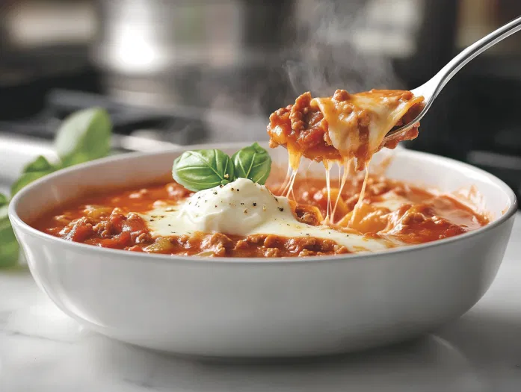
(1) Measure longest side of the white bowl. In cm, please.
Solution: 16.2
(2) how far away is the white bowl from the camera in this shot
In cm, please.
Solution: 38.4
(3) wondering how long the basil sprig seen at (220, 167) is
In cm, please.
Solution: 4.5
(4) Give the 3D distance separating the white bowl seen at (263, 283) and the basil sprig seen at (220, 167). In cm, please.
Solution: 13.4
